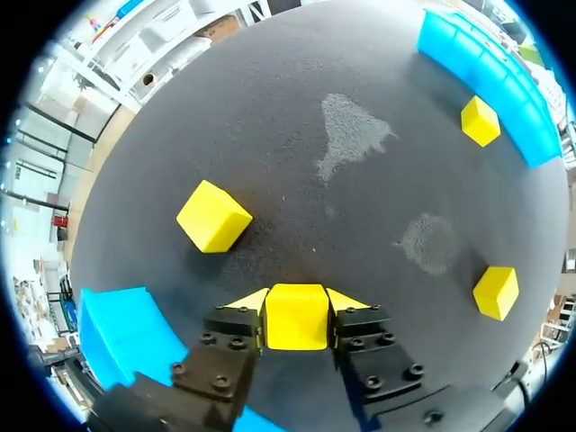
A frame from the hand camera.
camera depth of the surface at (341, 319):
7.0 centimetres.
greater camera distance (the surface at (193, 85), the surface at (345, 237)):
The surface at (193, 85).
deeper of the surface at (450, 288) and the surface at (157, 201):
The surface at (157, 201).
